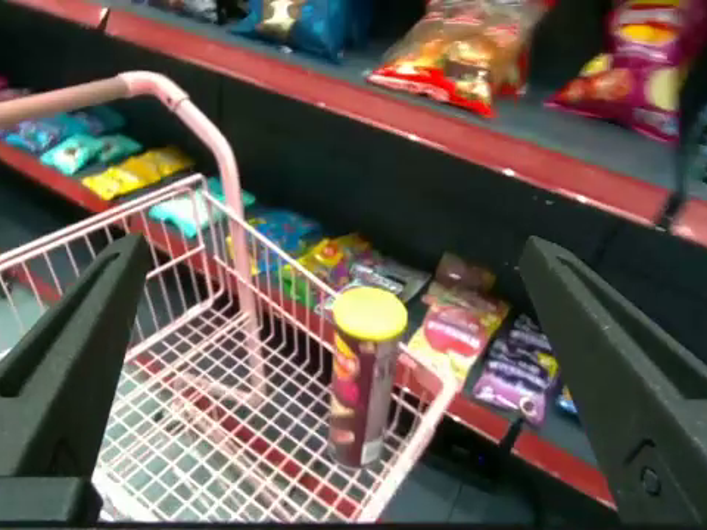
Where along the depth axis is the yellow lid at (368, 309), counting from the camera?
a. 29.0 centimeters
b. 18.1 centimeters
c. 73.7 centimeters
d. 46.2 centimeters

d.

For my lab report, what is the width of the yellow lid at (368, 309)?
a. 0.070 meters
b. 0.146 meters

a.

